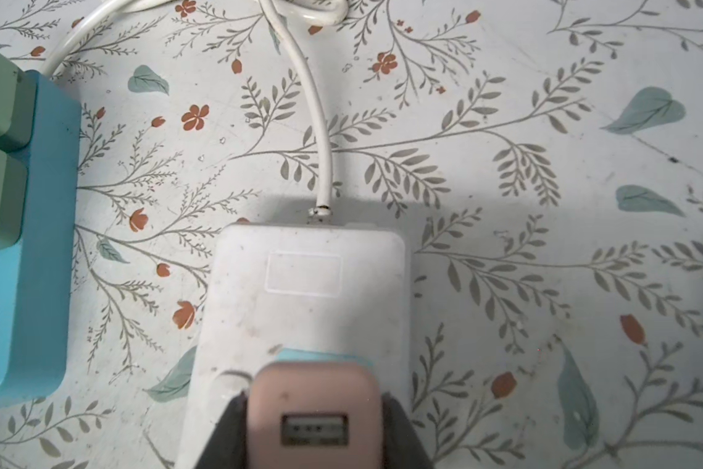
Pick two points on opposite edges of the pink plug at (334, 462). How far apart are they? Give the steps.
Actual size: about 2.5 cm
Endpoints: (247, 462), (383, 462)
Size in the image = 383 - 247 = 136 px
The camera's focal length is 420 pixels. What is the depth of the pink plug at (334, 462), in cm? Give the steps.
Distance = focal length * actual size / size in the image = 420 * 2.5 / 136 = 7.7 cm
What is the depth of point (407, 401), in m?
0.14
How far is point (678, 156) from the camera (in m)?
0.17
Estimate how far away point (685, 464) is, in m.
0.13
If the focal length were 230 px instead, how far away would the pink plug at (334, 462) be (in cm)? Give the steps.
Distance = focal length * actual size / size in the image = 230 * 2.5 / 136 = 4.2 cm
